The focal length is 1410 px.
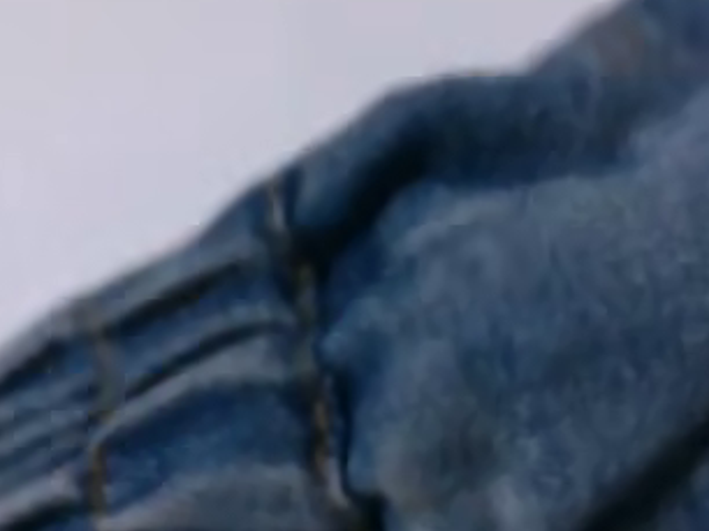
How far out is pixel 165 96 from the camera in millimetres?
226

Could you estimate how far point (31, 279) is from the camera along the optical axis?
0.693 ft

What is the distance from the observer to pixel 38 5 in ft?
0.790

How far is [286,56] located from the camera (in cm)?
22.6

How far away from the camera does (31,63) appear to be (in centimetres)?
23.4

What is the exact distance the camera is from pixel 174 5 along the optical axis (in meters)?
0.236

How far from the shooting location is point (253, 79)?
22.5 centimetres

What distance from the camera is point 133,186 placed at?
218 millimetres

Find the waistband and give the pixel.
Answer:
(165,497)
